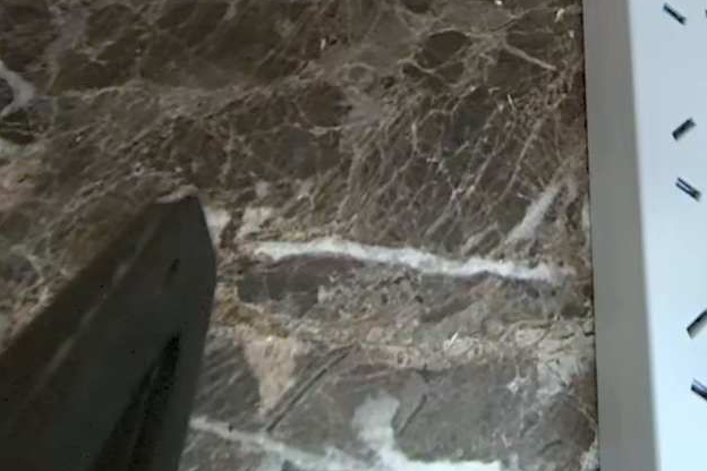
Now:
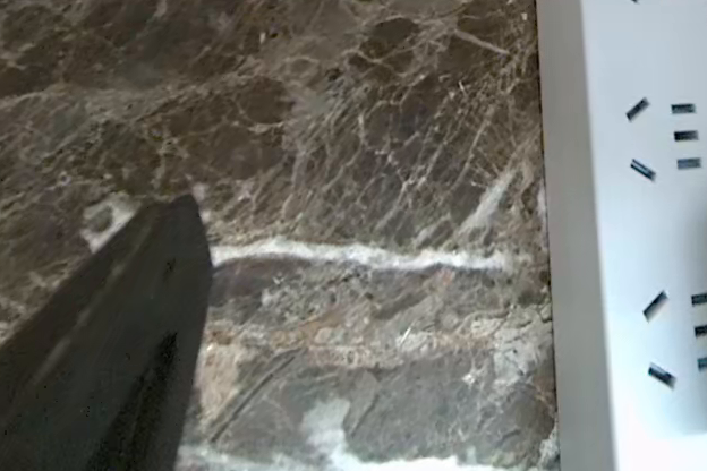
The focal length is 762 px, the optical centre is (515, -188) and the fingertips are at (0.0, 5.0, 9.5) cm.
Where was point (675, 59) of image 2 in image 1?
out of view
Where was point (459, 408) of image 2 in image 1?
[503, 414]
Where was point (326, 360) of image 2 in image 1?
[377, 359]
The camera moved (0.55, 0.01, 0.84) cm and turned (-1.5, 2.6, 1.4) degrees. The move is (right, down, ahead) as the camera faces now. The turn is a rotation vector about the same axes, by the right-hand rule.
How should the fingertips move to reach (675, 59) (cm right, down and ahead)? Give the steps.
Same point in image 1: out of view, so can't triangulate
Depth ≈ 20.8 cm
Right of the camera ≈ 4.4 cm
Down from the camera ≈ 6.3 cm
Offset = (right, down, depth) - fingertips = (4.4, 6.3, 20.8) - (0.0, 5.0, 9.5) = (4.4, 1.3, 11.3) cm
Between the fingers? no
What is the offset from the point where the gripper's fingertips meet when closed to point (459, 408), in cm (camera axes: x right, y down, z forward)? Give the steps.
Same point in image 1: (503, 414)
Lens distortion: small
Without the rotation = (503, 414) rotated by (1.5, -2.6, -1.4) degrees = (483, 384)
Disparity in x = 483 - 459 = 24 px
Pixels from centre = 483 - 515 = -32 px
Depth = (focal length · move right - pixels from centre · move ahead) / disparity = (762 · 0.55 - (-32) · 0.84) / 24 = (419.1 - (-26.88)) / 24 = 445.98 / 24 = 18.6 cm
Right of the camera ≈ -1.4 cm
Down from the camera ≈ 13.6 cm
Offset = (right, down, depth) - fingertips = (-1.4, 13.6, 18.6) - (0.0, 5.0, 9.5) = (-1.4, 8.6, 9.1) cm
Between the fingers? no
